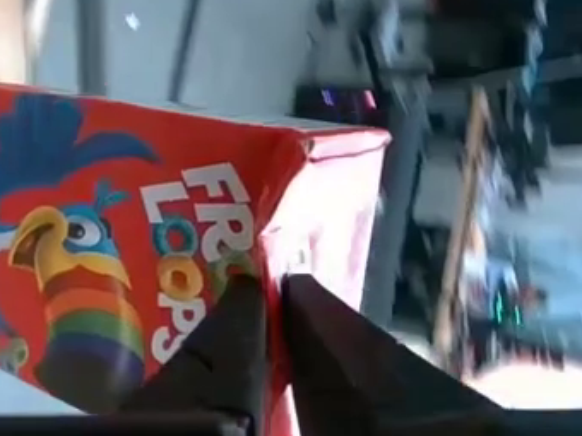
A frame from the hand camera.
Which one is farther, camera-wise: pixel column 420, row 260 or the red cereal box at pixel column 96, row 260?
pixel column 420, row 260
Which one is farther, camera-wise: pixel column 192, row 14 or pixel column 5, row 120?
pixel column 192, row 14
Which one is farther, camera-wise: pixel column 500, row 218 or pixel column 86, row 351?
pixel column 500, row 218
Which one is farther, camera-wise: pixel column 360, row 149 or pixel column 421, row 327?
pixel column 421, row 327
